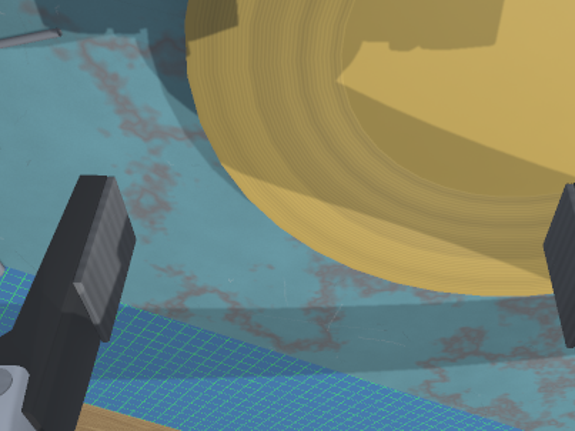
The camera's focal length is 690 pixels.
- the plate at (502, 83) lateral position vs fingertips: right: 0.061 m
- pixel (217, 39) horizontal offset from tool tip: left: 0.044 m
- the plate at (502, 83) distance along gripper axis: 0.114 m
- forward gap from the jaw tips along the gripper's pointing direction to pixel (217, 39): 0.103 m
